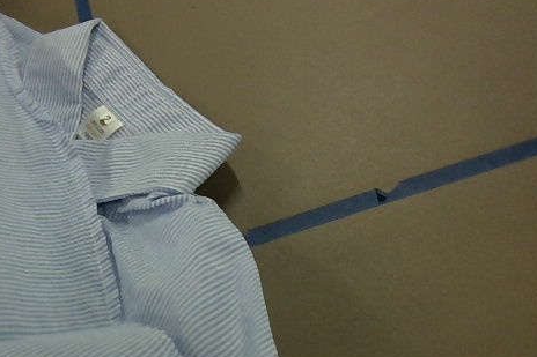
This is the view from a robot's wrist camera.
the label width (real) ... 2.2 cm
